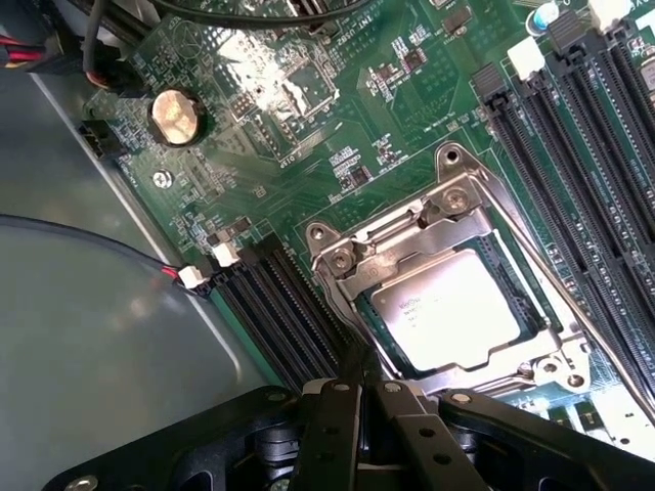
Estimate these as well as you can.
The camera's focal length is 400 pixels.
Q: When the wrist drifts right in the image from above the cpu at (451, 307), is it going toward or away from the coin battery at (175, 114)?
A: away from
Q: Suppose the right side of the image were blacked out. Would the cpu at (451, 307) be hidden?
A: yes
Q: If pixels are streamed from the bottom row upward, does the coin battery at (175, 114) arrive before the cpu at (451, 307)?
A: no
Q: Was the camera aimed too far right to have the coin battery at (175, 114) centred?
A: yes
